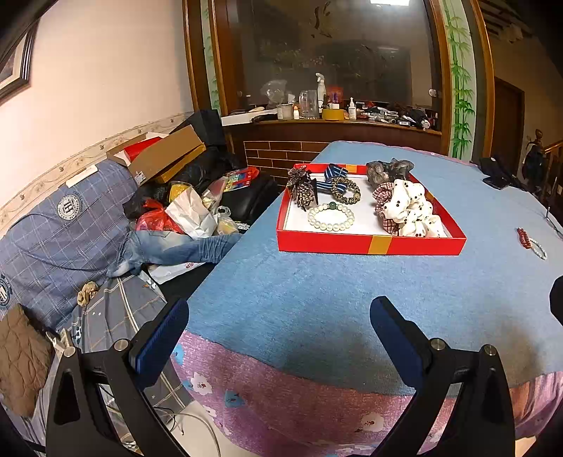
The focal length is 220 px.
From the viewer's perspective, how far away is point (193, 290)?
0.69 metres

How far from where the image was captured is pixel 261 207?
1103mm

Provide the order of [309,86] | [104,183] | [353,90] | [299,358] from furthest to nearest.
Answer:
[309,86] > [353,90] > [104,183] > [299,358]

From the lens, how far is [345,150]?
2.182 feet

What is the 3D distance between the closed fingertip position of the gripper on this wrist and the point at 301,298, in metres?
0.09

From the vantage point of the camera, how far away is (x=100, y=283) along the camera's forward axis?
2.323 feet

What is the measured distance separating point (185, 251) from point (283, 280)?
0.65m

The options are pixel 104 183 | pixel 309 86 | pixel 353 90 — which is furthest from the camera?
pixel 309 86

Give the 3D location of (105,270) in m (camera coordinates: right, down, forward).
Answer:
(-0.794, 0.160, 0.738)

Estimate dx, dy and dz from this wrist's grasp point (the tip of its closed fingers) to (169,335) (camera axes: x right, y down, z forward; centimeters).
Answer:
(-4.9, 0.9, -5.1)

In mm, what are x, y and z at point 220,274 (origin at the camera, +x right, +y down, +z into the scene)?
(-72, 47, 251)

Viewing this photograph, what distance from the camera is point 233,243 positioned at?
0.84 m

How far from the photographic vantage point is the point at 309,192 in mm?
337

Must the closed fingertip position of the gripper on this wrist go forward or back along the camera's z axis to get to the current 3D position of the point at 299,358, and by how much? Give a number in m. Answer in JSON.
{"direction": "forward", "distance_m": 0.026}

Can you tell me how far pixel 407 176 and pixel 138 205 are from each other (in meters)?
1.00

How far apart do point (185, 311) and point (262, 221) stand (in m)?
0.25

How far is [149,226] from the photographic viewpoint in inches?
30.51

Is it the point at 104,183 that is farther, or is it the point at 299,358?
the point at 104,183

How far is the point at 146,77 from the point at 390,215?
1665 mm

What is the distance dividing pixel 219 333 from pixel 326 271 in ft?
0.43

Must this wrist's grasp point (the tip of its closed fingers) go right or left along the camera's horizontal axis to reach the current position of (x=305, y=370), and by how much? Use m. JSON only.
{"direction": "right", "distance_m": 0.020}

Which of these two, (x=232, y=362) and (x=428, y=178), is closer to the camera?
(x=232, y=362)

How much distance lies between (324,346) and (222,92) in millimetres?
1382

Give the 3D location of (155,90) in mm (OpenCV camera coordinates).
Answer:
(-882, -1026, 1082)

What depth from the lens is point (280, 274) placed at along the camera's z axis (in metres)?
0.24

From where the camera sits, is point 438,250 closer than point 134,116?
Yes

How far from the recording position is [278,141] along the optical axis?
1085 mm
